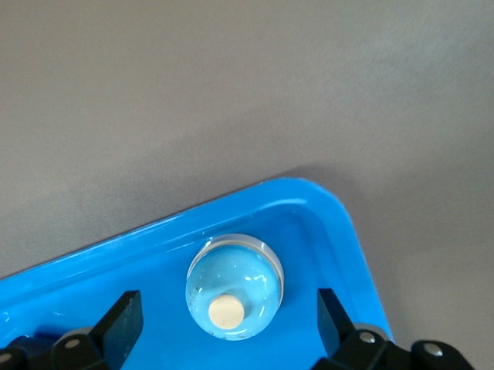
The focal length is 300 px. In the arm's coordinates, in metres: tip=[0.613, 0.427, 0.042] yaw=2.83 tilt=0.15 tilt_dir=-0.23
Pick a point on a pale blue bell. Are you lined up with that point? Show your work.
Pale blue bell: pixel (234, 287)
Spot straight below the gripper: (230, 292)
Offset right in the picture ≈ 0.002 m
Offset up in the picture ≈ 0.002 m
Picture right, in the arm's axes = (cos(yaw), sin(yaw)) = (cos(2.83), sin(2.83)) = (-0.952, 0.307)
Picture up, in the arm's axes = (-sin(yaw), cos(yaw)) = (-0.307, -0.952)
Move = offset right × picture right + offset up × picture up = 0.002 × (-0.952, 0.307) + 0.002 × (-0.307, -0.952) = (-0.003, -0.001) m
Target = tip + move = (0.613, 0.427) + (-0.003, -0.001) = (0.610, 0.426) m
Distance to move = √((-0.003)² + (-0.001)²) = 0.003 m
Lined up (within 0.02 m)? 0.003 < 0.02, so yes
